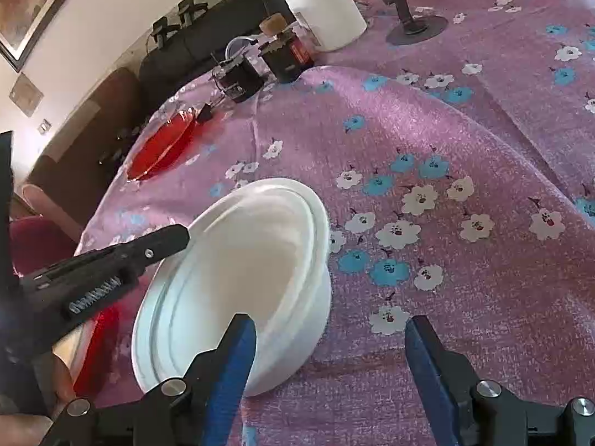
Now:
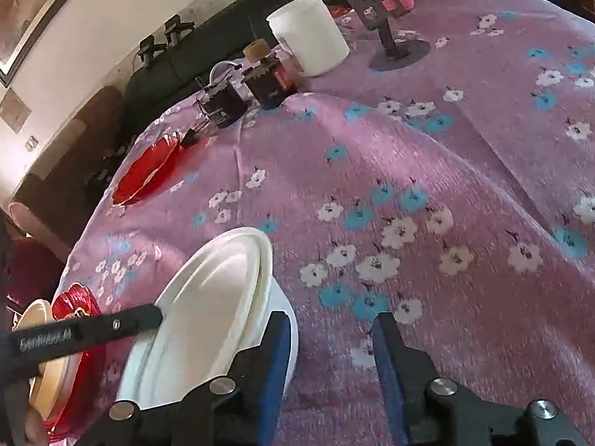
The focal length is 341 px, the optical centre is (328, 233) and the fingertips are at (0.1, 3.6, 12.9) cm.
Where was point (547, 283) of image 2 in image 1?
[570, 251]
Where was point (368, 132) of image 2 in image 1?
[386, 102]
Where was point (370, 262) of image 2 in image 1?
[390, 228]
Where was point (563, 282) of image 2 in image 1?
[586, 251]
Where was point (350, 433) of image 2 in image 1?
[368, 402]
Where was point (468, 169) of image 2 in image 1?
[489, 136]
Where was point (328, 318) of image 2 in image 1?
[346, 284]
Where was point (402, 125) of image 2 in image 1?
[422, 95]
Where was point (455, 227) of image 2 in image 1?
[476, 195]
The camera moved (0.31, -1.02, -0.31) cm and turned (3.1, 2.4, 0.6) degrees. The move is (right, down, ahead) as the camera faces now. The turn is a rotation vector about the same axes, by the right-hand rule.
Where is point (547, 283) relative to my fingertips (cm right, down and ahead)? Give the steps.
Match in image 1: (570, 251)
Lens distortion: too large to triangulate
Estimated depth: about 15.0 cm
Right of the camera: about 11.5 cm
Down from the camera: about 2.6 cm
Offset = (right, down, depth) - fingertips = (11.5, 2.6, 15.0) - (0.1, 3.6, 12.9) = (11.4, -1.0, 2.1) cm
Between the fingers? no
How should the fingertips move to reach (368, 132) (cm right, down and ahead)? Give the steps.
Match in image 1: (386, 102)
Lens distortion: too large to triangulate
Estimated depth: about 27.9 cm
Right of the camera: about 3.3 cm
Down from the camera: about -8.6 cm
Offset = (right, down, depth) - fingertips = (3.3, -8.6, 27.9) - (0.1, 3.6, 12.9) = (3.2, -12.2, 15.0) cm
Between the fingers? no
